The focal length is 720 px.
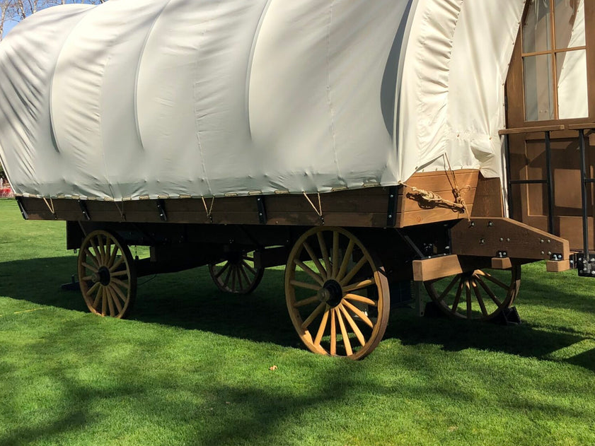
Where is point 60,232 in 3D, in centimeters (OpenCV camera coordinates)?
(-653, 22, 2062)

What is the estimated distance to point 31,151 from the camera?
8.58 m

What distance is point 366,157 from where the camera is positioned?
518cm

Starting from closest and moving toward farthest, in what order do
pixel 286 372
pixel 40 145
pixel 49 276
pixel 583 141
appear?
1. pixel 583 141
2. pixel 286 372
3. pixel 40 145
4. pixel 49 276

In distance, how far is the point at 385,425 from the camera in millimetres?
4575

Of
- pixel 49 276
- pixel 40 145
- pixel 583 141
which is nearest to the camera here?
pixel 583 141

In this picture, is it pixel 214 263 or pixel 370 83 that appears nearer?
pixel 370 83

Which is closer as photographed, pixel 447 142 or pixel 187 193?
pixel 447 142

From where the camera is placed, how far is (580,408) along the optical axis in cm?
463

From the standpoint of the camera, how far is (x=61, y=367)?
21.0 feet

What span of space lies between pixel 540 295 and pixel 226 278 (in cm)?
416

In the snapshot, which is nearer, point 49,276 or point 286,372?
point 286,372

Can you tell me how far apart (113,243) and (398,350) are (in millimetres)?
3763

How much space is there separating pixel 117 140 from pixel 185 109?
44.6 inches

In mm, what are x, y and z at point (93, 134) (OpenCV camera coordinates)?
(-2122, -931, 7660)

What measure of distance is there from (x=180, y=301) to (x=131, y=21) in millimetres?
3695

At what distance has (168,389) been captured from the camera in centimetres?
561

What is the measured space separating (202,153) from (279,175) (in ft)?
3.17

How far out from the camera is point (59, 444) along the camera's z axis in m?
4.61

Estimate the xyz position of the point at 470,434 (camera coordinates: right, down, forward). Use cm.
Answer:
(104, 126, 434)

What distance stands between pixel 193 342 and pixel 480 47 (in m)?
3.83

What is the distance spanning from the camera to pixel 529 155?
5.62m

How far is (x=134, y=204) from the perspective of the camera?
7.60 metres
